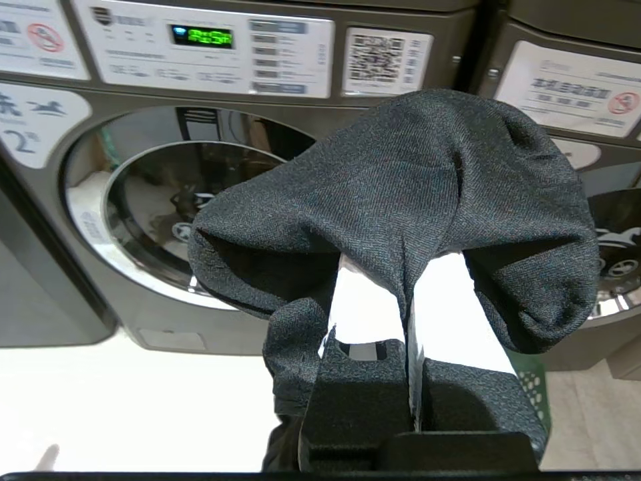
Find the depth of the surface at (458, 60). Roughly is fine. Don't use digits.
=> Fifty-six centimetres
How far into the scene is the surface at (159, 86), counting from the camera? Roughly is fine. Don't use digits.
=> Fifty-seven centimetres
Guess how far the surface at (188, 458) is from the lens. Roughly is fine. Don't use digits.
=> One hundred eleven centimetres
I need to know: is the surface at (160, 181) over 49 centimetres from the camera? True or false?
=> True
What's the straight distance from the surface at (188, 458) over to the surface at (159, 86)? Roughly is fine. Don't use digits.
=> Ninety-two centimetres
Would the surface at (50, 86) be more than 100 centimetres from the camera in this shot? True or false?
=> False
